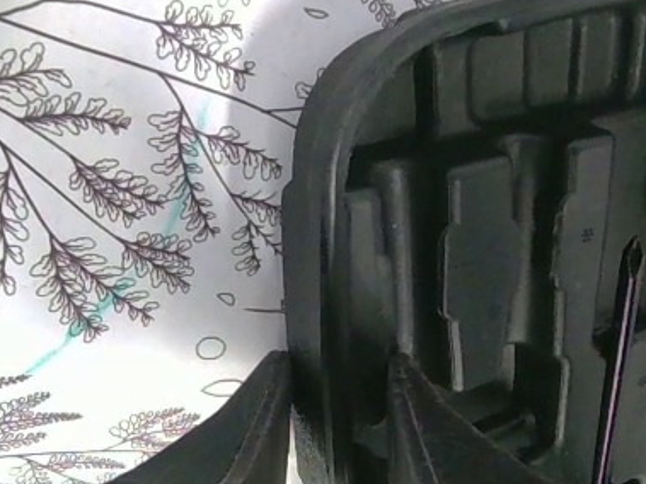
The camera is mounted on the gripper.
**Question:** Is it more than 29 cm from the camera to the spot at pixel 343,273? Reply YES or NO.
**Answer:** NO

**Question:** What is the distance between the spot at pixel 329,394 and the spot at pixel 493,476, measured point to point?
**Answer:** 5.5 cm

**Question:** distance from the spot at pixel 634,273 to the spot at pixel 331,220?
**Answer:** 8.9 cm

**Question:** Does the spot at pixel 295,411 lie farther from the camera than the spot at pixel 331,220? Reply YES or NO.
**Answer:** YES

**Question:** Distance of the spot at pixel 432,65 from the lens?
**Answer:** 13.0 cm

